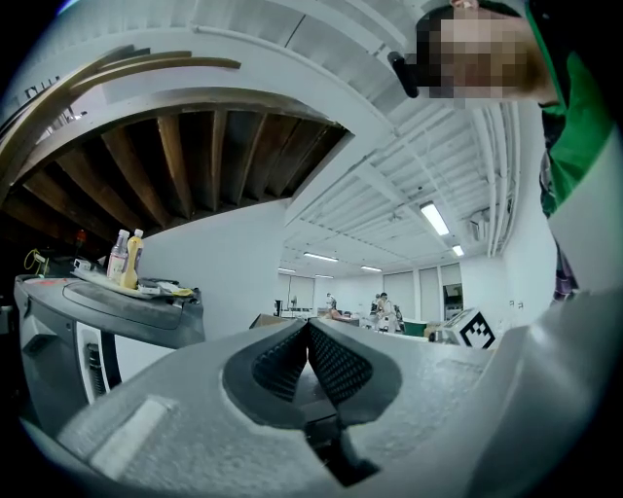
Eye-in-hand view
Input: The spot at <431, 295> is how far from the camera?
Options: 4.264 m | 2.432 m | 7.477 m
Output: 4.264 m
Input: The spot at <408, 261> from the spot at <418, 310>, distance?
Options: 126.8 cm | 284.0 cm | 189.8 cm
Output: 189.8 cm
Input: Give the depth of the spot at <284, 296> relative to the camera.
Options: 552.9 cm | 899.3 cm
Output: 552.9 cm
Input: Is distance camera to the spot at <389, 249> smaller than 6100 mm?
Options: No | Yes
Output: Yes
